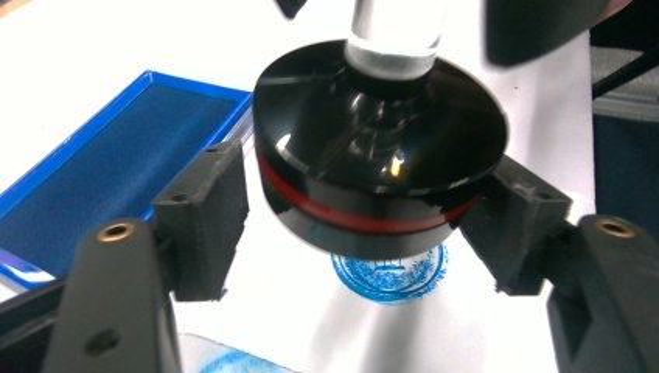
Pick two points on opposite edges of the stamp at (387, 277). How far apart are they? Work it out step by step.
Physical size ≈ 4.2 cm
Edge pixels: (341, 282), (445, 271)
Size in pixels = sqrt((445 - 341)^2 + (282 - 271)^2) = 105 px
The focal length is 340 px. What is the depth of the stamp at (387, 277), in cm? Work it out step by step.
Distance = focal length * physical size / size in pixels = 340 * 4.2 / 105 = 13.6 cm
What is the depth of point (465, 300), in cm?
12.9
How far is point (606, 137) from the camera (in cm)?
23.1
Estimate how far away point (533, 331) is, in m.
0.121
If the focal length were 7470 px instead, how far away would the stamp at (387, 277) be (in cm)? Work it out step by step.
Distance = focal length * physical size / size in pixels = 7470 * 4.2 / 105 = 298.8 cm
